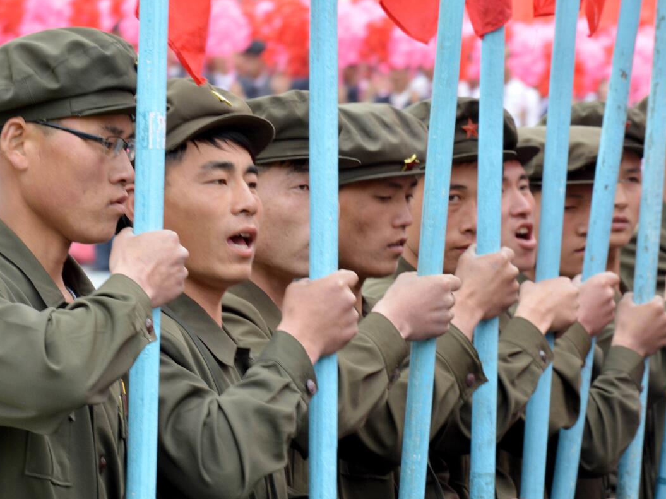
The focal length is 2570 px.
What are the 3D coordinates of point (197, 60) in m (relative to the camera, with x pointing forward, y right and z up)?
(4.70, -0.25, 0.35)

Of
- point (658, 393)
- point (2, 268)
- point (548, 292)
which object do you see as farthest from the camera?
point (658, 393)

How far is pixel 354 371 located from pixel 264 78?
2621cm

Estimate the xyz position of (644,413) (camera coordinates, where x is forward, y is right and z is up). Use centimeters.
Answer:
(725, 88, -46)

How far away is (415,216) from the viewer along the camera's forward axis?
7573mm

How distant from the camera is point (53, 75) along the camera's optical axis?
4627mm

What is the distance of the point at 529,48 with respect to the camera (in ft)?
99.8

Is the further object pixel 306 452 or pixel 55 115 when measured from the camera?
pixel 306 452

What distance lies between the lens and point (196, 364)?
5075mm

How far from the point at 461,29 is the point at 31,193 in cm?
113

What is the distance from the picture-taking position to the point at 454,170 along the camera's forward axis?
745 cm

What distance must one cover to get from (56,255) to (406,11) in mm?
1350

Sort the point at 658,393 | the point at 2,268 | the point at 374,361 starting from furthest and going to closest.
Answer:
the point at 658,393 → the point at 374,361 → the point at 2,268

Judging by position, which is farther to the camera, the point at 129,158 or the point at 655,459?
the point at 655,459

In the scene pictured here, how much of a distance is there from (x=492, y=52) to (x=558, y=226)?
28.4 inches

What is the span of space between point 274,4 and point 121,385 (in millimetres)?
25115

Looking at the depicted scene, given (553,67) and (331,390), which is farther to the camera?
(553,67)

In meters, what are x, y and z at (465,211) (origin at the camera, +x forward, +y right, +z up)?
(7.42, 0.38, 0.11)

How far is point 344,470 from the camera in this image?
6254mm

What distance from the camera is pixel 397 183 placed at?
267 inches

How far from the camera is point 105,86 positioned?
15.4 ft

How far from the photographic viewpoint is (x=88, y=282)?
203 inches

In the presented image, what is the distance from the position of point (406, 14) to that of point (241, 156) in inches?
21.7
